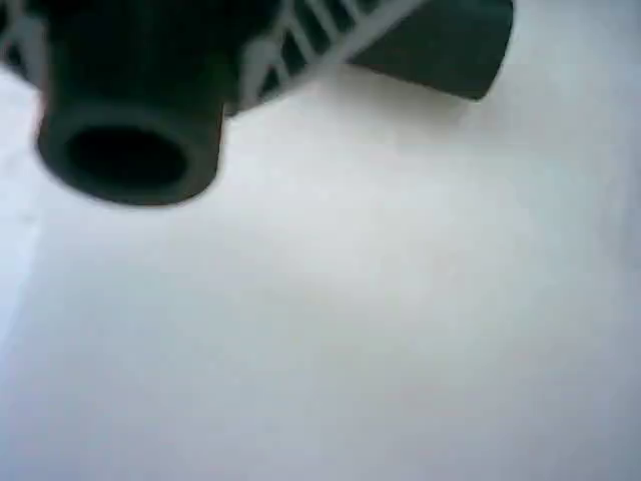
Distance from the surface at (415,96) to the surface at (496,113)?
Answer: around 28 millimetres
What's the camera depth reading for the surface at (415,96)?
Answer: around 152 millimetres
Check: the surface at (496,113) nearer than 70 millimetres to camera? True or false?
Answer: false
